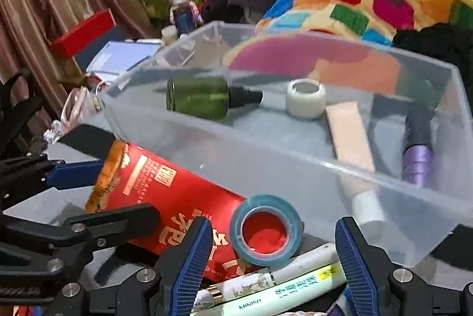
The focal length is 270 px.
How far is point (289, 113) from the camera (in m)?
0.262
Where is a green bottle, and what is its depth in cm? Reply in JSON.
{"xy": [204, 97], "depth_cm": 22.3}
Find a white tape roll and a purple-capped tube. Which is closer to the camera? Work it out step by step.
White tape roll: at (305, 98), depth ≈ 23.9 cm
Purple-capped tube: at (418, 151), depth ≈ 18.5 cm
Compare the depths: 18.5 < 23.9
Closer to the camera: purple-capped tube
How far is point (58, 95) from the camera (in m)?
1.320
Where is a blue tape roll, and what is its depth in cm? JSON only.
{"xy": [266, 229], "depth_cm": 14.6}
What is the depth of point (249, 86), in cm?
30.5
